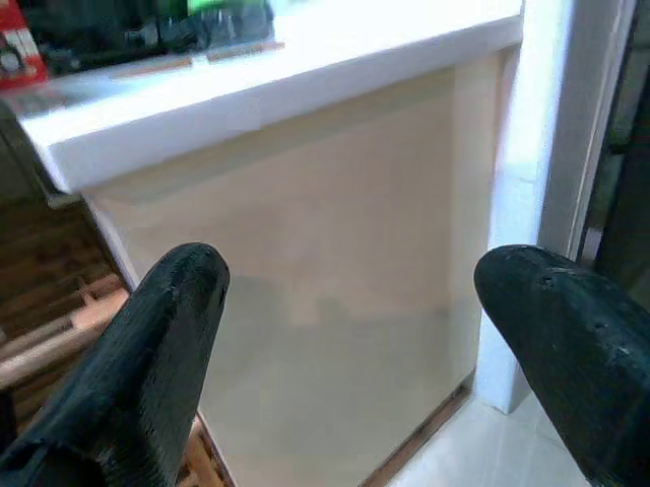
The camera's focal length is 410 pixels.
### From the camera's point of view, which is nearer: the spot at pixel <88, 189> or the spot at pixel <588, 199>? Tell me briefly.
That would be the spot at pixel <88, 189>.

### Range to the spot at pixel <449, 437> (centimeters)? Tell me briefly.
87.2 cm, roughly.

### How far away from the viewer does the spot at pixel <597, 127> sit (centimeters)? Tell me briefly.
About 58.4 cm from the camera.

